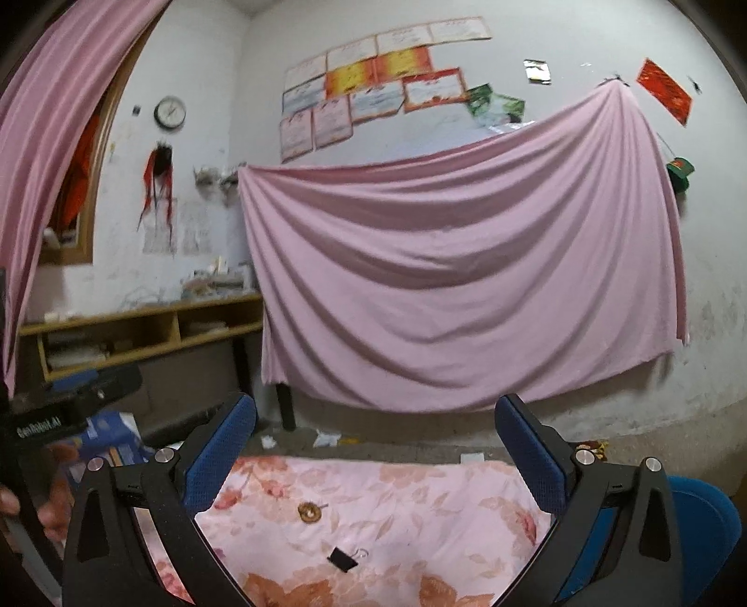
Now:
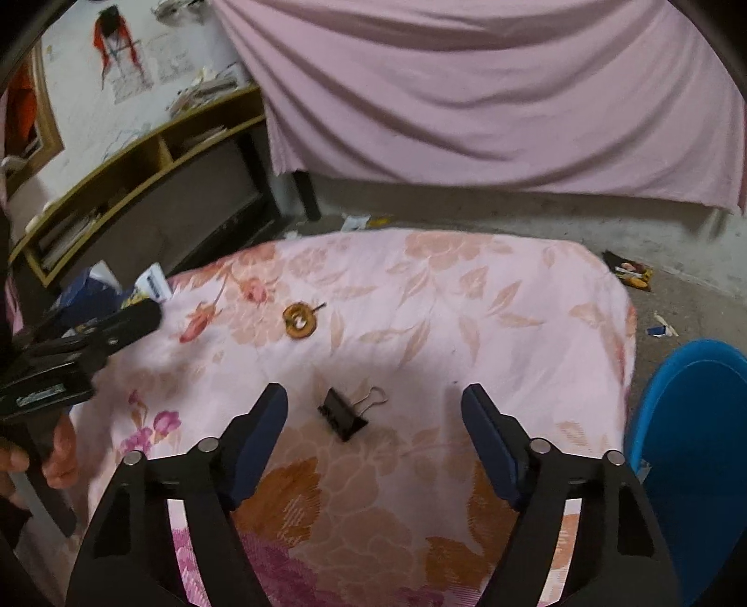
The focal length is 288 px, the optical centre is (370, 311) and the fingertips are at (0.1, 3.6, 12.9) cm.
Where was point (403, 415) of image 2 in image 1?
[378, 561]
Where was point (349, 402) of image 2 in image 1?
[346, 554]
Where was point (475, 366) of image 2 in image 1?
[419, 537]
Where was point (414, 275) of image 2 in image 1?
[385, 491]
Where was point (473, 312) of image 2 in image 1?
[419, 510]
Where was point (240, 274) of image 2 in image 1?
[261, 475]
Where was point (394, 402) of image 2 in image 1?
[373, 555]
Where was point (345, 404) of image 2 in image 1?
[345, 555]
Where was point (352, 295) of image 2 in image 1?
[345, 501]
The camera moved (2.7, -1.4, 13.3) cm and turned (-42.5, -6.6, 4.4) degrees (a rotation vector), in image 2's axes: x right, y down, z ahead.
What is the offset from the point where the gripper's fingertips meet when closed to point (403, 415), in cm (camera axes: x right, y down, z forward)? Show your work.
In image 1: (378, 561)
Lens distortion: too large to triangulate
Depth ≈ 13.2 cm
Right of the camera ≈ 1.6 cm
Down from the camera ≈ 5.0 cm
Offset = (right, down, depth) - fingertips = (1.6, 5.0, 13.2) - (0.1, 3.6, 12.9) = (1.5, 1.4, 0.3) cm
Would the fingertips close on that exact spot? maybe
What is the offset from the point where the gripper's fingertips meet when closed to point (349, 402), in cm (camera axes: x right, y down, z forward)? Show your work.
In image 1: (346, 554)
Lens distortion: too large to triangulate
Depth ≈ 14.6 cm
Right of the camera ≈ -1.1 cm
Down from the camera ≈ 4.8 cm
Offset = (right, down, depth) - fingertips = (-1.1, 4.8, 14.6) - (0.1, 3.6, 12.9) = (-1.2, 1.2, 1.7) cm
Would the fingertips close on that exact spot? maybe
